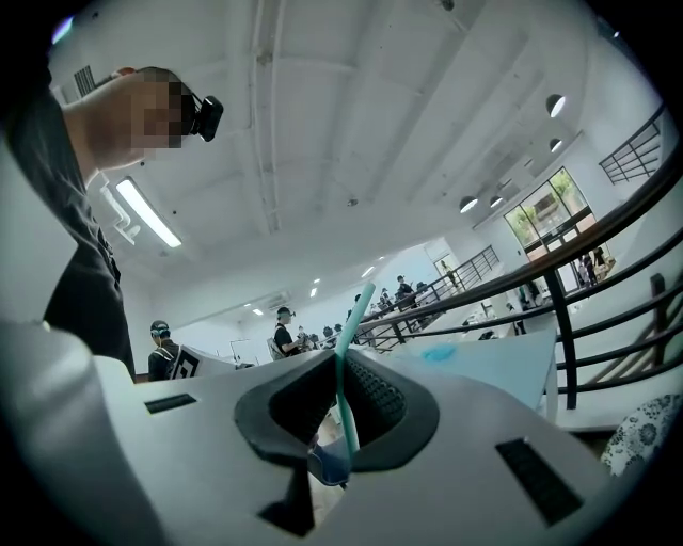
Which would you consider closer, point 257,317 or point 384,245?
point 384,245

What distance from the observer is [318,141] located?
2.021 m

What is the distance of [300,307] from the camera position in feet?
17.650

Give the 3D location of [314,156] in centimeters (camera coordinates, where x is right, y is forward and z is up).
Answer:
(-41.4, 223.5, 185.6)

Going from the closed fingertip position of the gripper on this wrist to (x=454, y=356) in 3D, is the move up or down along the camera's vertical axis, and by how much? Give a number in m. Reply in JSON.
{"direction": "down", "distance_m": 0.404}

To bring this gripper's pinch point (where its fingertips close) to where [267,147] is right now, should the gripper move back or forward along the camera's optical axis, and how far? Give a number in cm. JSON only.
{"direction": "forward", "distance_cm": 155.9}

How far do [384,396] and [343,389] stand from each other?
0.043 metres

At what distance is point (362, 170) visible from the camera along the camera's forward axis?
294.2 centimetres

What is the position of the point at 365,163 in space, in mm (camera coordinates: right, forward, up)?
(497, 2806, 2139)

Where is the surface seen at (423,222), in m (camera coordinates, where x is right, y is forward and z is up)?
(2.614, 4.643, 1.576)

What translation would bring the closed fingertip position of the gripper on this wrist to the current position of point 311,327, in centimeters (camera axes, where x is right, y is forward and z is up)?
(-100.8, 529.3, -189.2)

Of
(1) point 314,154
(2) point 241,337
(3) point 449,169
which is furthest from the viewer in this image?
(2) point 241,337

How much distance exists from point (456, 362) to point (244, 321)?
6088mm

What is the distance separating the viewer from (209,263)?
2665 millimetres

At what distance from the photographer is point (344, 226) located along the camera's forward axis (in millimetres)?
3768

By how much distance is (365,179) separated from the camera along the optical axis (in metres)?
3.231

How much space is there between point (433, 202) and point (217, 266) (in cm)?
623.6

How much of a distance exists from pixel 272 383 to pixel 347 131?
2.964 m

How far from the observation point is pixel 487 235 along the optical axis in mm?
5285

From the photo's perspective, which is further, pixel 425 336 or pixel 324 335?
pixel 324 335

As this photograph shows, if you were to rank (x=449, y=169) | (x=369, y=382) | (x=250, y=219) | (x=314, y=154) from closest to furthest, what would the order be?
1. (x=369, y=382)
2. (x=314, y=154)
3. (x=250, y=219)
4. (x=449, y=169)

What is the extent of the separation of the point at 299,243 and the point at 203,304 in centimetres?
226.2

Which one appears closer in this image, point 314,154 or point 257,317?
point 314,154

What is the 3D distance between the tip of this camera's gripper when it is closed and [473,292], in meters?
1.029

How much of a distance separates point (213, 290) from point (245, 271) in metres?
0.726

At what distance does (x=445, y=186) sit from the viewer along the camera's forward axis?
400.1 cm

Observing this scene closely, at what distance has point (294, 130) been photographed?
1723mm
